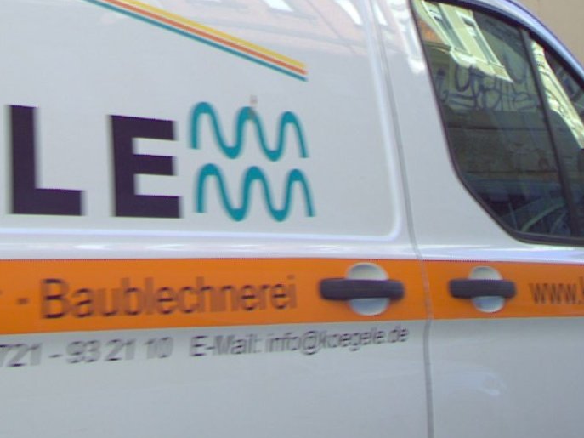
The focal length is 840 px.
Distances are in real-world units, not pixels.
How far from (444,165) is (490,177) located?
127mm

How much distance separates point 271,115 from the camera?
1.49 m

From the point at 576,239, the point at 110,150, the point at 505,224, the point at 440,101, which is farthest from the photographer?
the point at 576,239

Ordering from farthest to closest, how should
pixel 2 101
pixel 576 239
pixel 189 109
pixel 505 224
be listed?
pixel 576 239 > pixel 505 224 > pixel 189 109 > pixel 2 101

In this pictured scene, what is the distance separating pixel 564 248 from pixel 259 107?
1118 mm

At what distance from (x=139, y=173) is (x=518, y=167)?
106cm

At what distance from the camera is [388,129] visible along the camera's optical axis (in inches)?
73.8

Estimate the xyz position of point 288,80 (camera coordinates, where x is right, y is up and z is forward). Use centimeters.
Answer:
(-1, 25, 157)

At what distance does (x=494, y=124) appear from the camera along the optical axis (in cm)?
204

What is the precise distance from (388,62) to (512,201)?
44 centimetres

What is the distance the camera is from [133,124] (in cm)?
145

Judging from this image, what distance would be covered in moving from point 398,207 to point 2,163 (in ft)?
2.99

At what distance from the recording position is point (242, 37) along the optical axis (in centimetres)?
146

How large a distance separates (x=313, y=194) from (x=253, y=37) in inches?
14.1

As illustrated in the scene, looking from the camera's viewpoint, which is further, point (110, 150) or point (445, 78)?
point (445, 78)

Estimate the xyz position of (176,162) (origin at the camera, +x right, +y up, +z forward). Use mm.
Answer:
(-198, 93, 1437)

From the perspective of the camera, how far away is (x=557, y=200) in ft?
7.66

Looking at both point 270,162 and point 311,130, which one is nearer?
point 270,162

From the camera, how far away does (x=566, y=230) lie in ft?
7.84

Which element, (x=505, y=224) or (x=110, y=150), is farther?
(x=505, y=224)

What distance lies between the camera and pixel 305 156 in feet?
5.21

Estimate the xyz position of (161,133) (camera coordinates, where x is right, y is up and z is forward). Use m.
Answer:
(-0.21, 0.13, 1.32)

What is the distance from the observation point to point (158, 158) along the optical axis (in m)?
1.49
